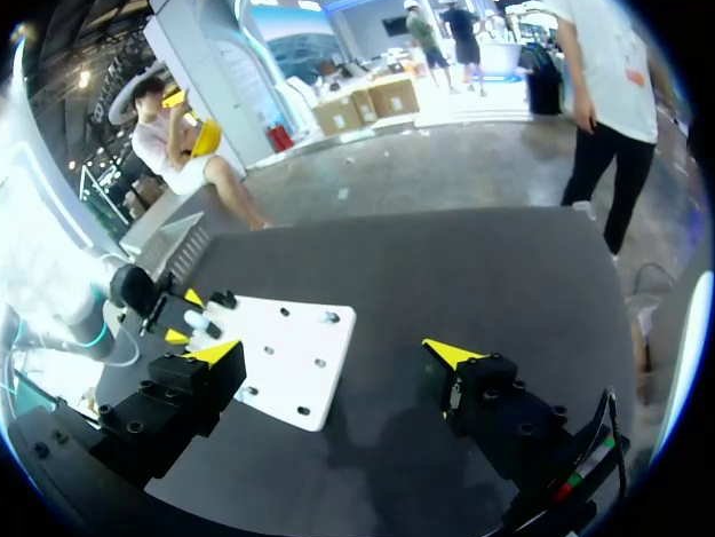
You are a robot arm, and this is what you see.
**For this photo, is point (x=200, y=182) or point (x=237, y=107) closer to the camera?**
point (x=200, y=182)

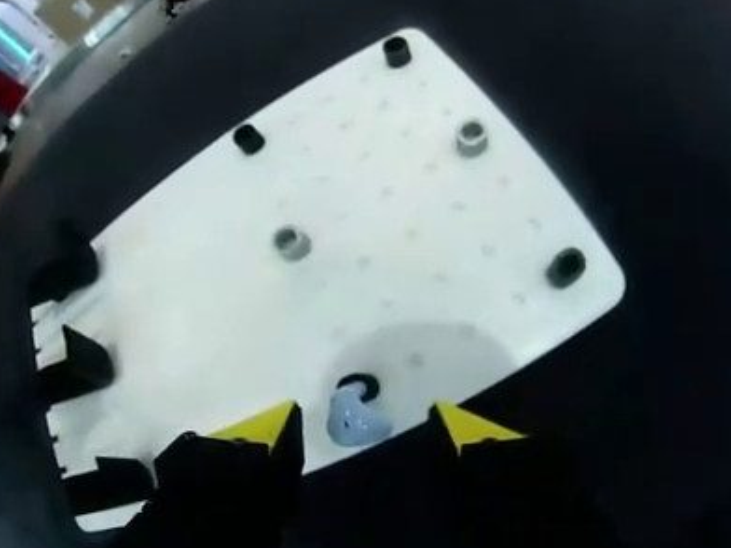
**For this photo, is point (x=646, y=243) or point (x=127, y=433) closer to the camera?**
point (x=646, y=243)

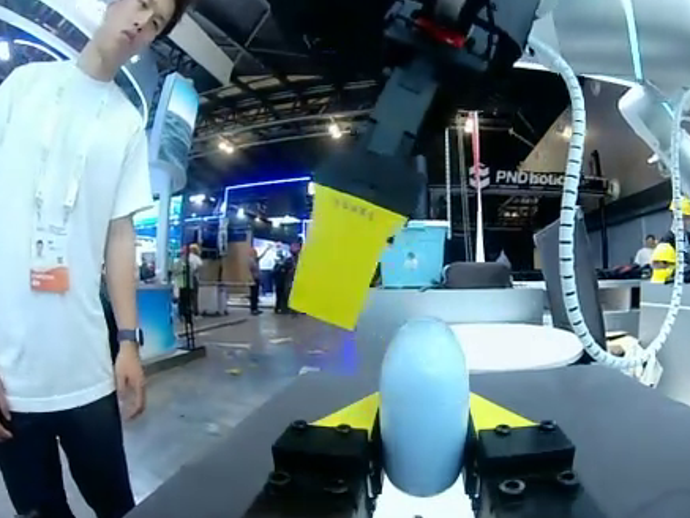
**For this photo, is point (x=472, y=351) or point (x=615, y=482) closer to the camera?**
point (x=615, y=482)

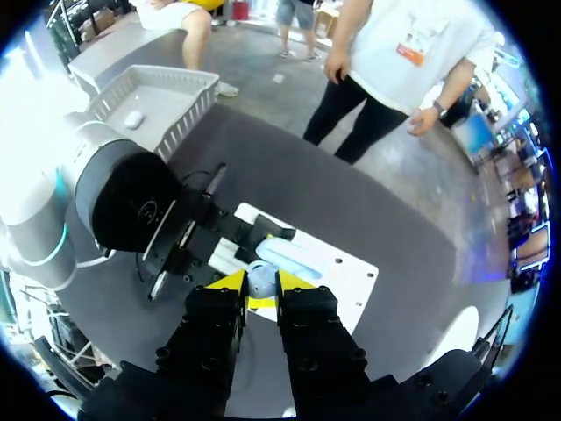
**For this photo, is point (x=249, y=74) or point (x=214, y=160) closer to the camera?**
point (x=214, y=160)

